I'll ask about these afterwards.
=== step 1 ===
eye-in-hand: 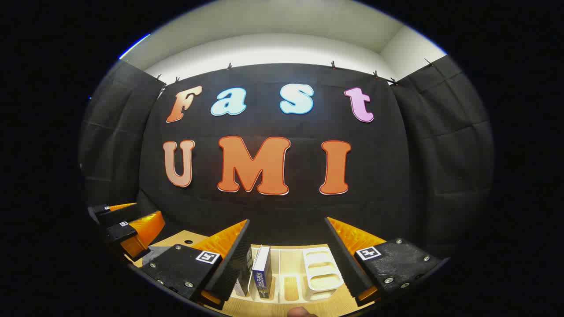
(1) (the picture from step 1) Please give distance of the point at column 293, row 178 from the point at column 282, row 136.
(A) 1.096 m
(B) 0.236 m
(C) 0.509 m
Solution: (B)
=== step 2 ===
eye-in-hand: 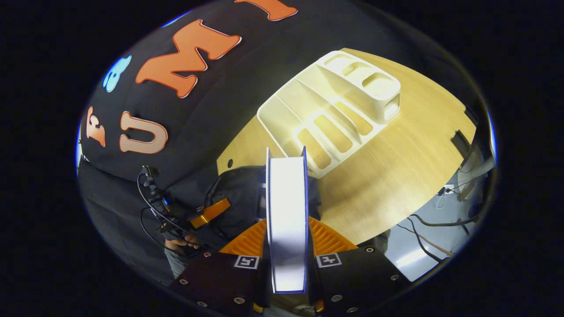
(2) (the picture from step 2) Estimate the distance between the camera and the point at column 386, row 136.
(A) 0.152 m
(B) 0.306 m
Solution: (B)
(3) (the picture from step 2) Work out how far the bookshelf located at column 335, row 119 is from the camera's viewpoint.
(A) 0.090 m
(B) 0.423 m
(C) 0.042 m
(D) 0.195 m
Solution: (B)
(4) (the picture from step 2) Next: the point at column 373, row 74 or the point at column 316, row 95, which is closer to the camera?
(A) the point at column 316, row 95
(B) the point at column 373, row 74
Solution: (B)
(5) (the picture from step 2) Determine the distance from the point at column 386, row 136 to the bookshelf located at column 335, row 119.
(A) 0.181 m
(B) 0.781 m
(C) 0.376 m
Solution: (A)
